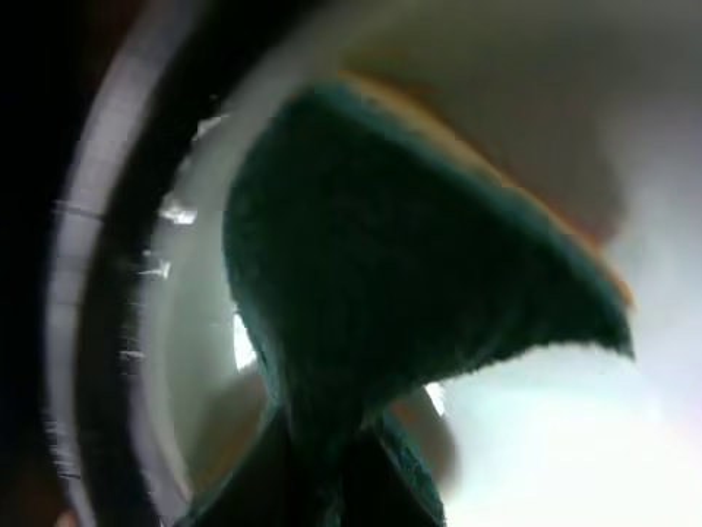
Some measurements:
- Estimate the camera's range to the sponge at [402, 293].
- Depth: 7.9 cm.
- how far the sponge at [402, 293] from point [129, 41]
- I get 7.2 cm.
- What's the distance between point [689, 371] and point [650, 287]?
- I get 2.1 cm.
